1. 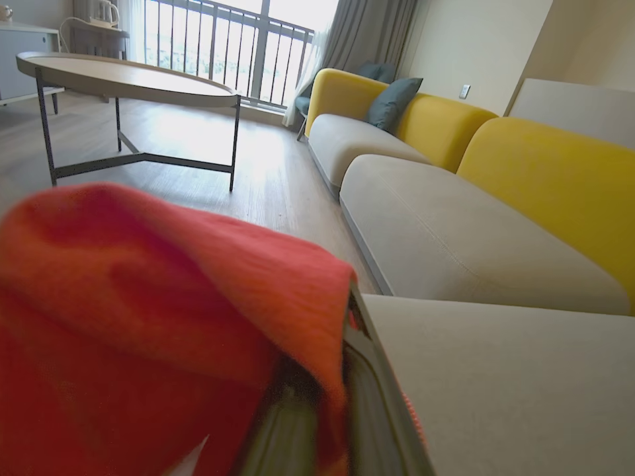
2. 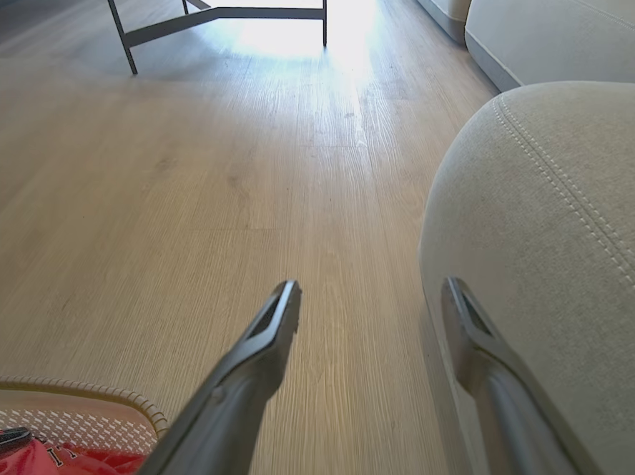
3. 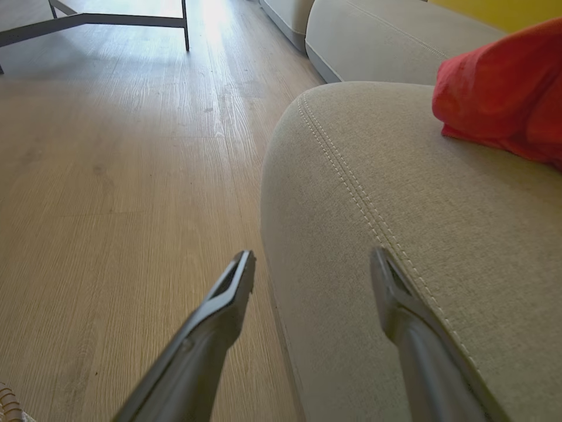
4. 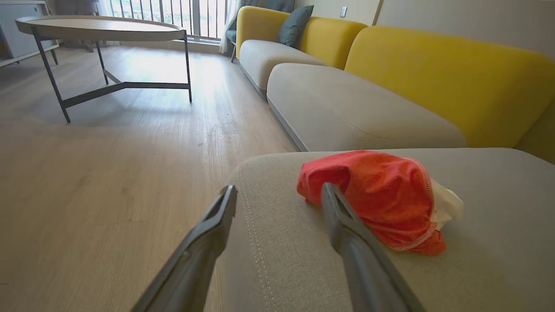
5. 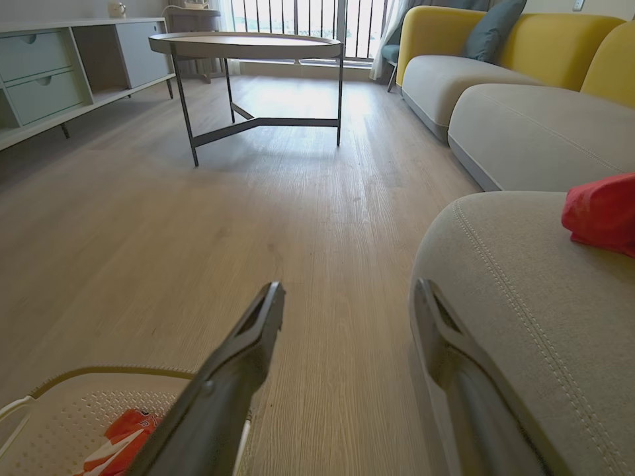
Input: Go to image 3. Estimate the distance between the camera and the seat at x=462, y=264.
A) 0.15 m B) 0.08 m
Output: A
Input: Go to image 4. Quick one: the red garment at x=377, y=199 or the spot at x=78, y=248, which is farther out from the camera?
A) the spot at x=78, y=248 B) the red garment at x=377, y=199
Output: A
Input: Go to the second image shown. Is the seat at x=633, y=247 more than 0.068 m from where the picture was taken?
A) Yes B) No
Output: A
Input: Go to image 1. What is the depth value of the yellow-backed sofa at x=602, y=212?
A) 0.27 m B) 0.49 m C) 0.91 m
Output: C
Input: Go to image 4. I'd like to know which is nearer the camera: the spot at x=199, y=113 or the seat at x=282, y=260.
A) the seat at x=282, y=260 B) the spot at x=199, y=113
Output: A
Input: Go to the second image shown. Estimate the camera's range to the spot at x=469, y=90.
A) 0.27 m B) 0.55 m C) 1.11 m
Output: C
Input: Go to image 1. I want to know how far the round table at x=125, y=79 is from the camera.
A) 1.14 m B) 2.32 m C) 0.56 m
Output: A
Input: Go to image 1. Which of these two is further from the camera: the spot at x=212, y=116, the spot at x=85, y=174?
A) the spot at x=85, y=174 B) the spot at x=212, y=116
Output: B
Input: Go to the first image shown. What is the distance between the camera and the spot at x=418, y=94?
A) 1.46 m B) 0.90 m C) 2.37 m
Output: C
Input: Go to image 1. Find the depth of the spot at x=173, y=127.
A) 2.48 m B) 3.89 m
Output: A
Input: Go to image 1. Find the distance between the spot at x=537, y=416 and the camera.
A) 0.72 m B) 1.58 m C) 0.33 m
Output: C
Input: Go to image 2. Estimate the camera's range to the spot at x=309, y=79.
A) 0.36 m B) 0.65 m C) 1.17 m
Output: C
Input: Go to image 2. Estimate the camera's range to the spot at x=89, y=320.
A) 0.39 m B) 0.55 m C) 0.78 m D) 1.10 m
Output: B
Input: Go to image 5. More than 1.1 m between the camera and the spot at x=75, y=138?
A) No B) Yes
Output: B
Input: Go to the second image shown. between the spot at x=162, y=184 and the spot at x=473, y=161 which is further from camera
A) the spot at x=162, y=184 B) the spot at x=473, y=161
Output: A
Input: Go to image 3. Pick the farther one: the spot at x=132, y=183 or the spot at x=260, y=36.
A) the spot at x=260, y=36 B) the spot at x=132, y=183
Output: A
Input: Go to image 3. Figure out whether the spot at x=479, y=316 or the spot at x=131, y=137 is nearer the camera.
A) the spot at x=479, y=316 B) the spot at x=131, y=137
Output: A
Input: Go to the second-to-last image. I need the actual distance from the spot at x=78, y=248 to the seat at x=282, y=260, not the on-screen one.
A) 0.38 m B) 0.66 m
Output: B
